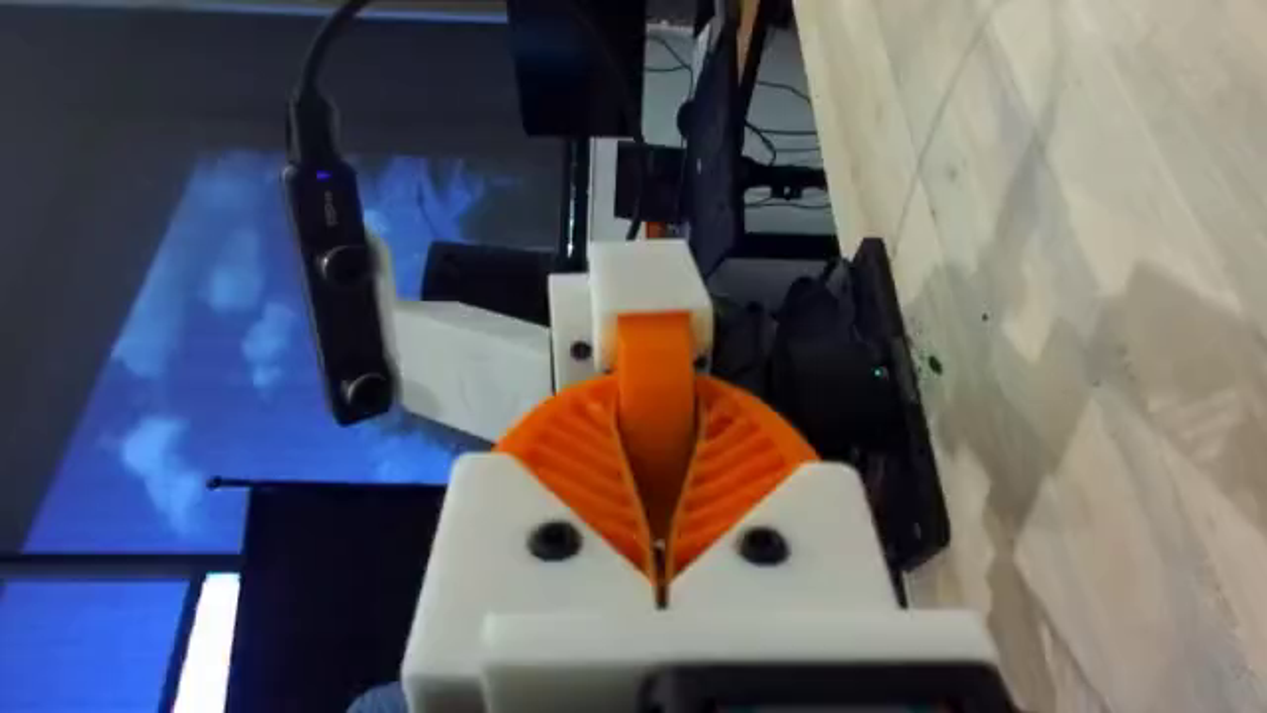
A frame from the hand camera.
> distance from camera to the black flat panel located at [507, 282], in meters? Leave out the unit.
0.353
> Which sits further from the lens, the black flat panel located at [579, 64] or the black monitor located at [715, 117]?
black flat panel
